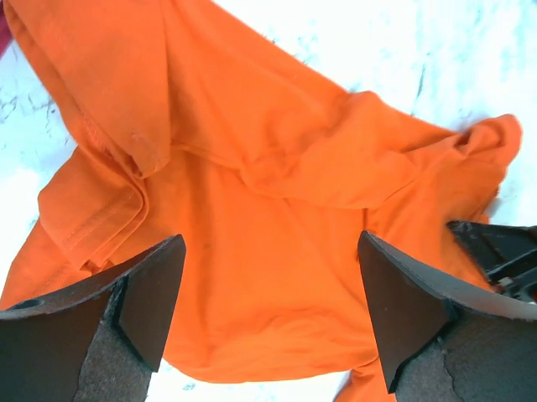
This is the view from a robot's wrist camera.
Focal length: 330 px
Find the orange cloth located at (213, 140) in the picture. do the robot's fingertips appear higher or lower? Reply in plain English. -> The robot's fingertips are lower in the picture.
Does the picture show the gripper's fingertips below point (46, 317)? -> No.
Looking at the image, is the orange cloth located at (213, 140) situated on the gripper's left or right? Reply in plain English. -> Relative to the end effector, the orange cloth falls on the left.
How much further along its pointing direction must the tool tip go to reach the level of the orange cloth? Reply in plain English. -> Counting only the direction the gripper points, the orange cloth is ahead of the jaw tips by 11.8 cm.
